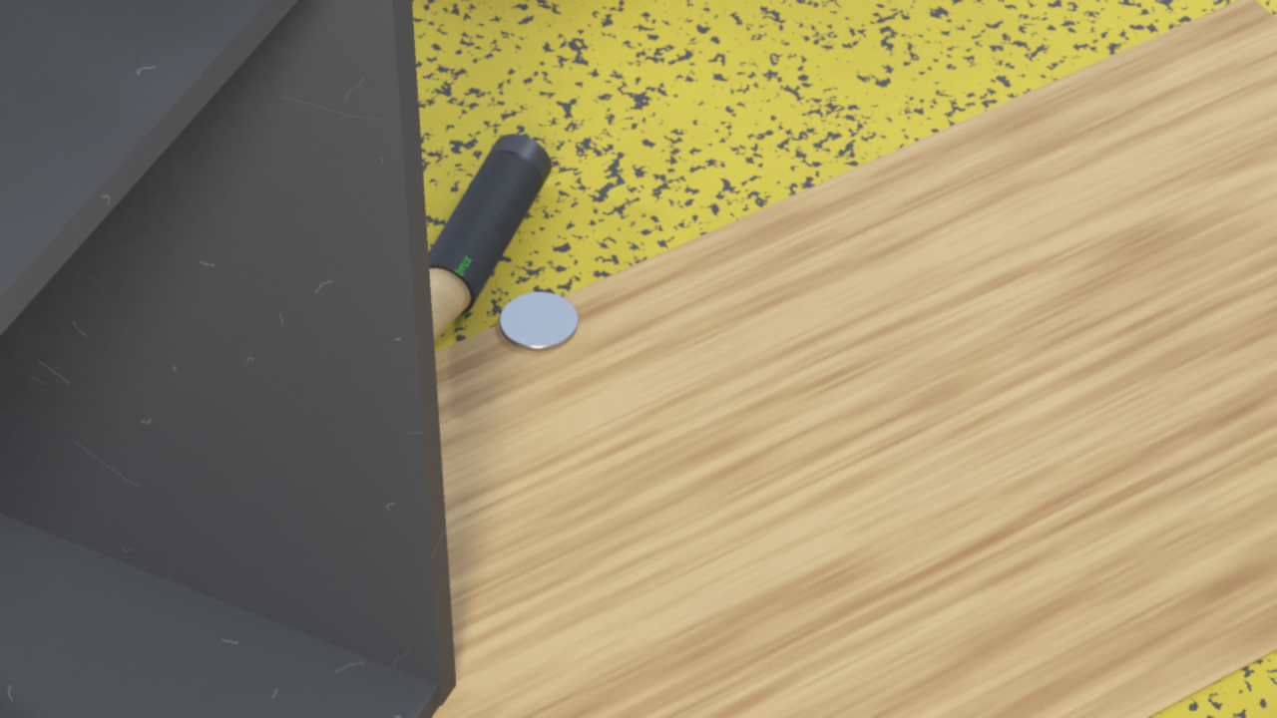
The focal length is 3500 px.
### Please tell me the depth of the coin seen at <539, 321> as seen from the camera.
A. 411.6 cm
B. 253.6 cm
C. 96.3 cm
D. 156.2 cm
C.

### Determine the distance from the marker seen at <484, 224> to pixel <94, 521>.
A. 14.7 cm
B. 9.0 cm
A.

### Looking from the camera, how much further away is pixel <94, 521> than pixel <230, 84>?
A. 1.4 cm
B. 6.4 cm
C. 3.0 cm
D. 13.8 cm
D.

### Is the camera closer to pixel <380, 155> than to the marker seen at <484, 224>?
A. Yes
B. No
A.

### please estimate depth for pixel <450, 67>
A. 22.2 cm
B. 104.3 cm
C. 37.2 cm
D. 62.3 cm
B.

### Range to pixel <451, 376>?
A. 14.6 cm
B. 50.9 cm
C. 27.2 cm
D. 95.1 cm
D.

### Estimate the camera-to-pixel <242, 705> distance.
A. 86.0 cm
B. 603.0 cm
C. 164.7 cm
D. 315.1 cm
A.

